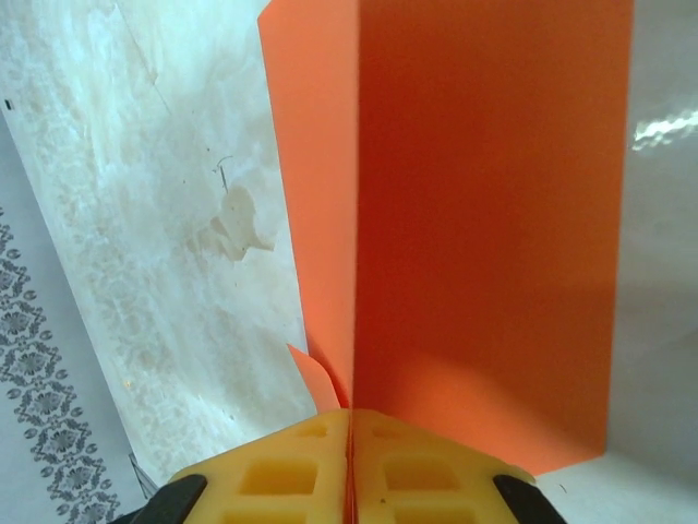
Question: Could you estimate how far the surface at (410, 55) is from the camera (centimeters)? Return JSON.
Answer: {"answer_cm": 8.4}

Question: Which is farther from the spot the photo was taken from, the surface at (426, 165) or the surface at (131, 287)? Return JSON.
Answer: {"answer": "surface at (131, 287)"}

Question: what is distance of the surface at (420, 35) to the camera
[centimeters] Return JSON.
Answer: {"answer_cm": 8.2}

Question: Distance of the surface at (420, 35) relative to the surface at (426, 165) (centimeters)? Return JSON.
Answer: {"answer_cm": 2.5}

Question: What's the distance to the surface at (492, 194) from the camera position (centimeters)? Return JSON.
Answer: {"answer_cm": 8.3}

